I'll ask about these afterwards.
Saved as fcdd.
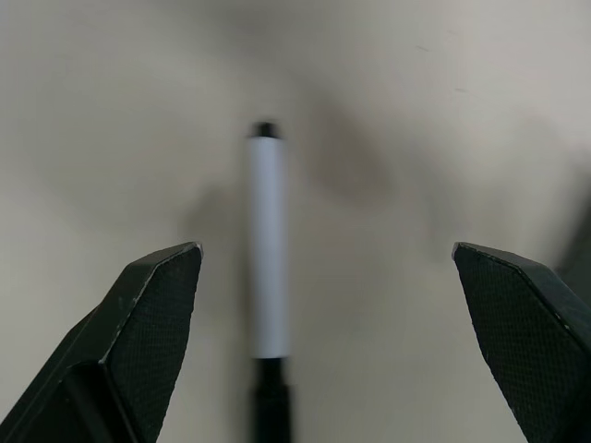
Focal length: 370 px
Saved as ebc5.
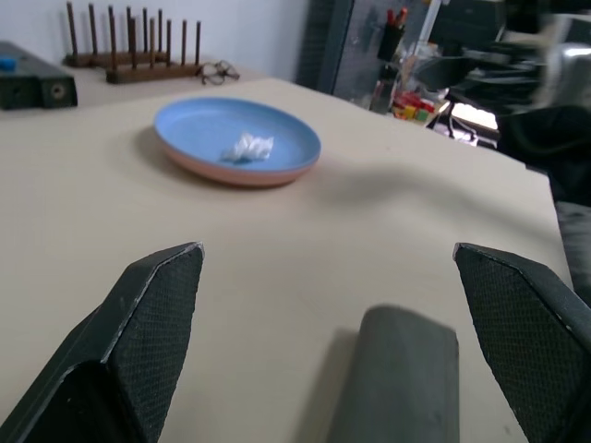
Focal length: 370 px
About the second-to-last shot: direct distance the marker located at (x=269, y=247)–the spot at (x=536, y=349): 7 centimeters
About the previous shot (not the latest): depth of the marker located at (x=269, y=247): 11 centimeters
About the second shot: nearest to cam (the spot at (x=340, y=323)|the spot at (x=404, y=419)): the spot at (x=404, y=419)
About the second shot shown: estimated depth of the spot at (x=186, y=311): 9 centimeters
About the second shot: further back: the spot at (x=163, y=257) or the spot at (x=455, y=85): the spot at (x=455, y=85)
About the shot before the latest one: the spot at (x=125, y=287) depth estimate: 7 centimeters
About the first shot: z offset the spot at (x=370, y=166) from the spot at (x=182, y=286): 3 centimeters
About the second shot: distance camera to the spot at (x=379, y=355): 19 centimeters
